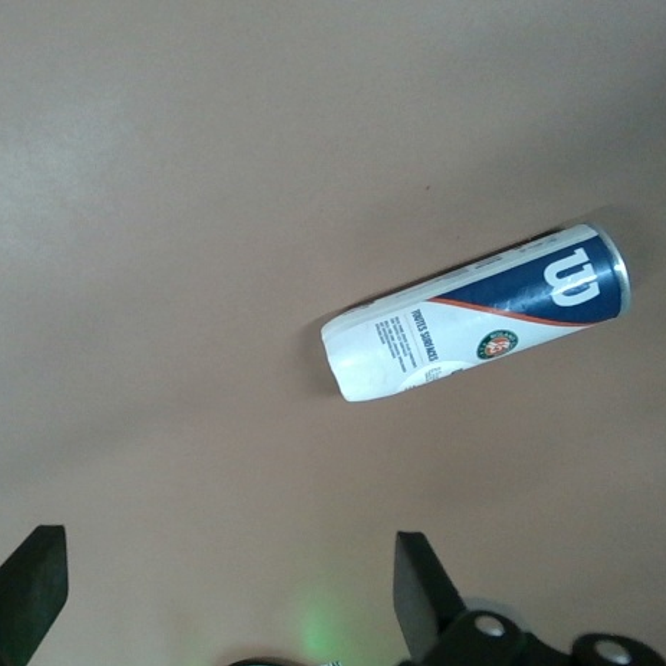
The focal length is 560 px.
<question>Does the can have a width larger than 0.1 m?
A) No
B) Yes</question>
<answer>A) No</answer>
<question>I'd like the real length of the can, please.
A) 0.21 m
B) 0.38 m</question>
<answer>A) 0.21 m</answer>
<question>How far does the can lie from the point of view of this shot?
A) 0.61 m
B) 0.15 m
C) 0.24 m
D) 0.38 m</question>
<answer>D) 0.38 m</answer>
